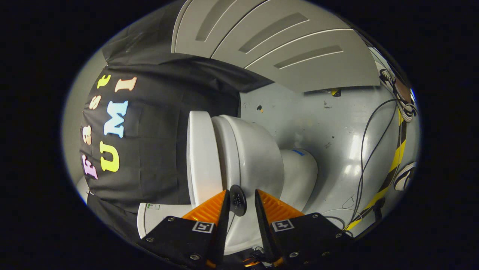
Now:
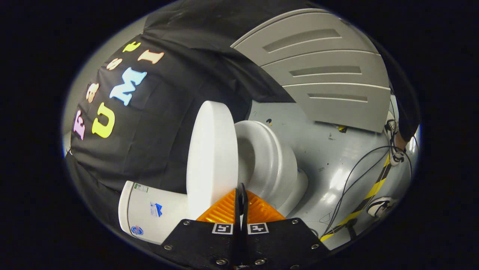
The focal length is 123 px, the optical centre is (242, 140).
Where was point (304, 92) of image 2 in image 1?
[269, 65]
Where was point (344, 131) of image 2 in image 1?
[338, 94]
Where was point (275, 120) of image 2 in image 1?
[265, 105]
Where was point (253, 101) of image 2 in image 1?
[241, 93]
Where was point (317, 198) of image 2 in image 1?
[332, 182]
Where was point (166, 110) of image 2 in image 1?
[159, 129]
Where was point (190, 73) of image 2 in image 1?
[168, 88]
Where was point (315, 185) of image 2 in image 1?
[326, 166]
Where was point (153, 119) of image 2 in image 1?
[151, 140]
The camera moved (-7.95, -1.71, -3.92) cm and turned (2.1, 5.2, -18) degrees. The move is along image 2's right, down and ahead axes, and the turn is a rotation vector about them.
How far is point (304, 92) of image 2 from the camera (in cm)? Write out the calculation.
Match in image 1: (269, 65)
Lens distortion: too large to triangulate
Depth ≈ 32.1 cm
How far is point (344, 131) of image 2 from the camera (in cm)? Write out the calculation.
Match in image 1: (338, 94)
Lens distortion: too large to triangulate
Depth ≈ 38.4 cm
